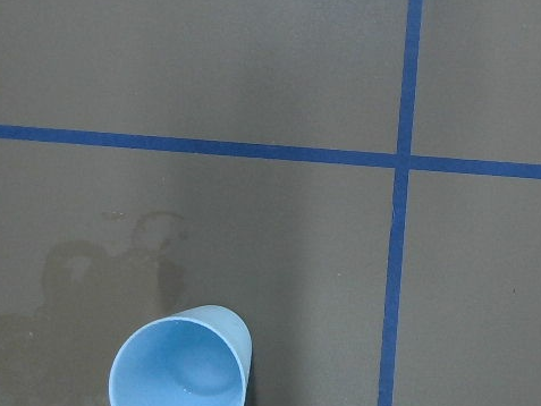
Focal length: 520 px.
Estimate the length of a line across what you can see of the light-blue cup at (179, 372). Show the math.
Actual span ≈ 7.7 cm
Edges: (110, 372), (250, 372)
Span in the image = 250 - 110 = 140 px
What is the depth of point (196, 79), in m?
0.38
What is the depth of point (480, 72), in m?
0.37
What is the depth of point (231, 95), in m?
0.38
